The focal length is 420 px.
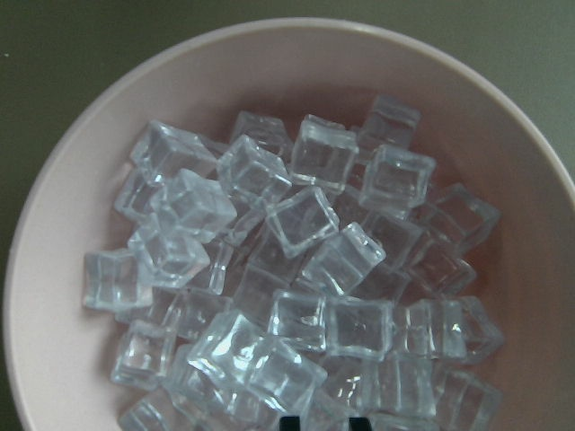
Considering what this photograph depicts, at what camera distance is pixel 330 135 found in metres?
0.17

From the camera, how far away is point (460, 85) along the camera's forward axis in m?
0.14

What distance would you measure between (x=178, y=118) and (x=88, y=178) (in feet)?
0.14

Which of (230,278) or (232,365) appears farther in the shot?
(230,278)

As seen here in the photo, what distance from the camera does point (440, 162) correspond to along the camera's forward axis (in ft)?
0.58

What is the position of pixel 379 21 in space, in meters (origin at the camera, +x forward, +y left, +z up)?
(0.237, -0.052, 0.110)

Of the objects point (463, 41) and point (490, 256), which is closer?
point (490, 256)

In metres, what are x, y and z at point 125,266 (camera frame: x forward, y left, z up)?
(0.172, 0.068, -0.022)

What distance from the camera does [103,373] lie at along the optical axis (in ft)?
0.58

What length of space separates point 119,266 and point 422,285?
0.13 meters

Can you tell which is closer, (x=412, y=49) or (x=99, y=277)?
(x=412, y=49)

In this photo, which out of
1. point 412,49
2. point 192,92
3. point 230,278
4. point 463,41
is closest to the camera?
point 412,49

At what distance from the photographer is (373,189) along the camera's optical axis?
0.17 meters

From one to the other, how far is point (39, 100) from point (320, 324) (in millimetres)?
208

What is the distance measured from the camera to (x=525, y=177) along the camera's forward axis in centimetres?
14.7

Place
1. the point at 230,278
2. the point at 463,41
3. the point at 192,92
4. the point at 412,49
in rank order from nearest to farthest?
the point at 412,49 → the point at 192,92 → the point at 230,278 → the point at 463,41

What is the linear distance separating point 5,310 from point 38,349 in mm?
20

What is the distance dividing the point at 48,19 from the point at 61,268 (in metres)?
0.17

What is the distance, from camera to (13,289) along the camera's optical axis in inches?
5.57

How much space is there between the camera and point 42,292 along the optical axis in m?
0.15

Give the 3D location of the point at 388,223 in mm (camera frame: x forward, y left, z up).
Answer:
(172, -41, -4)

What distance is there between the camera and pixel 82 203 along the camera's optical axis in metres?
0.16

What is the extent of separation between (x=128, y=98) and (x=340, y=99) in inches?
3.38
